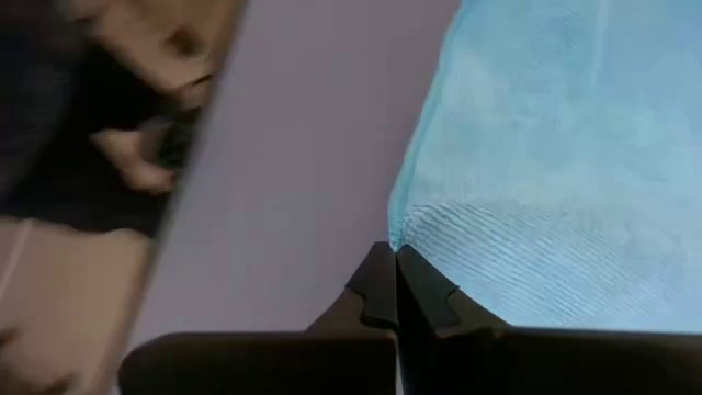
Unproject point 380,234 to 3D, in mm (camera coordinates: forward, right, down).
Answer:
(318, 24, 31)

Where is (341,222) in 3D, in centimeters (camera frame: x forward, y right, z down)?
(33.0, -1.0, 2.1)

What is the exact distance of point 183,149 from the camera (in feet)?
1.214

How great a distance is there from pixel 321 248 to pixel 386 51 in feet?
0.686

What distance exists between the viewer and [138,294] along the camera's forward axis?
36.5cm

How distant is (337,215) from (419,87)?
0.147 metres

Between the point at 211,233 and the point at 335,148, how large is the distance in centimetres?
15.2

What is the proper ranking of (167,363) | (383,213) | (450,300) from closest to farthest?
(167,363)
(450,300)
(383,213)

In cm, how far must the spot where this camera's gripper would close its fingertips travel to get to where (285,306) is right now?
24.0

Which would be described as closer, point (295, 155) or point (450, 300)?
point (450, 300)

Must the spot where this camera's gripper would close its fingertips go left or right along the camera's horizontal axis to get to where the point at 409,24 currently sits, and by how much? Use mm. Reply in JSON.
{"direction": "right", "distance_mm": 48}

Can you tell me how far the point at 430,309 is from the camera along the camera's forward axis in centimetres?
6.6

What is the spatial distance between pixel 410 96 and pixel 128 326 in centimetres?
36.5

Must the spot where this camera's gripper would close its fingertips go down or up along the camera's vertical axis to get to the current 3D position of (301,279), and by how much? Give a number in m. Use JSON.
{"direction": "down", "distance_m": 0.055}

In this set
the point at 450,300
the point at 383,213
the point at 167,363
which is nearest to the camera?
the point at 167,363

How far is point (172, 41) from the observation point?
0.394m

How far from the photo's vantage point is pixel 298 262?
0.331m

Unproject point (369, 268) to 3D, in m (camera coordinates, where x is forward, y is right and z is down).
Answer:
(0.085, 0.004, 0.016)

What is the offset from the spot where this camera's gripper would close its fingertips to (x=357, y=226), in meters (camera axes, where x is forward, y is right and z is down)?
(0.216, -0.007, 0.006)

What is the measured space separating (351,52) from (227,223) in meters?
0.218

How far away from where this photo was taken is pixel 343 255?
322mm

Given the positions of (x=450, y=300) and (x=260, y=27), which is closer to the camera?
(x=450, y=300)

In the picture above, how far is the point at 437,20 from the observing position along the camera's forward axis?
1.171 ft

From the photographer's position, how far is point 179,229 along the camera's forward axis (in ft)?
1.217

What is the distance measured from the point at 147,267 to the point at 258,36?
28.1 centimetres

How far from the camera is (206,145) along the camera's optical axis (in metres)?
0.387

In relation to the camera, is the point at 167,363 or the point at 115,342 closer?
the point at 167,363
